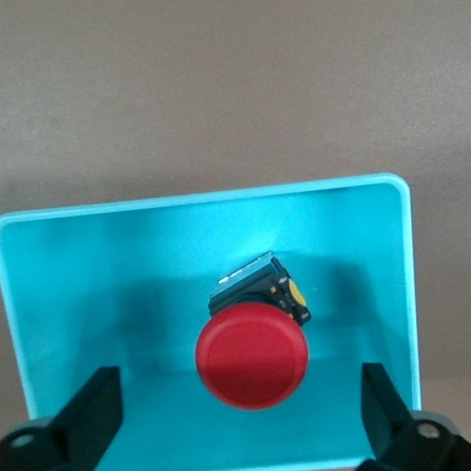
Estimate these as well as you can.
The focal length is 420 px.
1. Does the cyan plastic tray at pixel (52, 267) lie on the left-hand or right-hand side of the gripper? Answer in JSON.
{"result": "left"}
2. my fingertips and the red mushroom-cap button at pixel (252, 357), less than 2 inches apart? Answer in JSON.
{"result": true}
